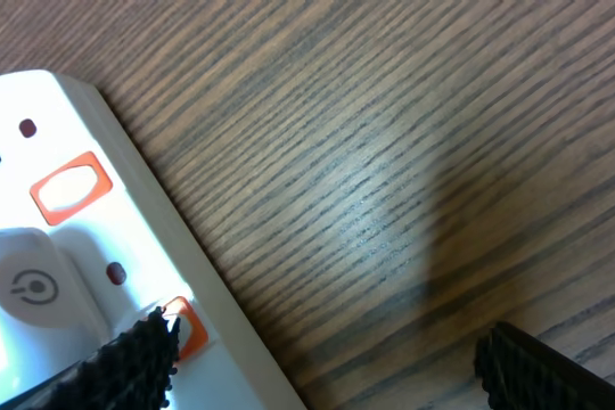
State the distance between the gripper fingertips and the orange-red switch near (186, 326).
4.5 cm
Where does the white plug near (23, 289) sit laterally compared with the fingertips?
left 7.1 cm
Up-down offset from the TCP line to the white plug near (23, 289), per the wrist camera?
up 1.9 cm
